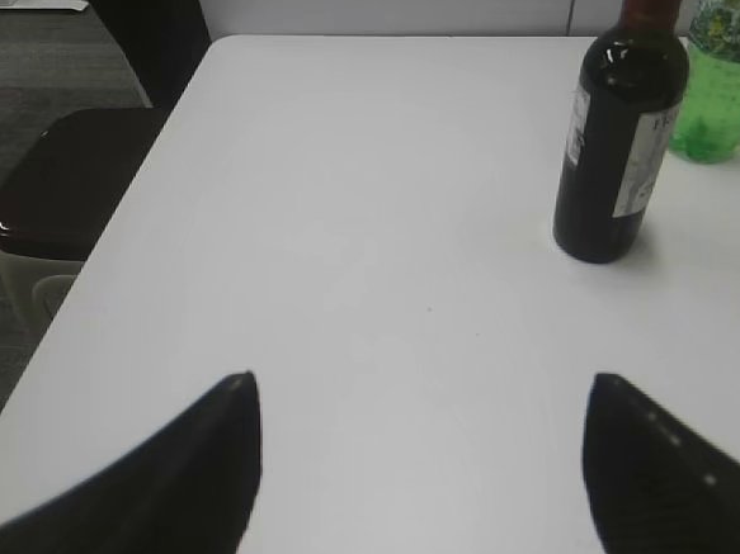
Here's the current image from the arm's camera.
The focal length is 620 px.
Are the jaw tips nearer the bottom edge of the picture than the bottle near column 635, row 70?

Yes.

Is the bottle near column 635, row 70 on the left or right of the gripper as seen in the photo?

Right.

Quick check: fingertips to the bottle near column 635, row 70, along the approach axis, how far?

24.3 cm.

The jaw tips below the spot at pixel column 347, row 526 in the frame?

No.

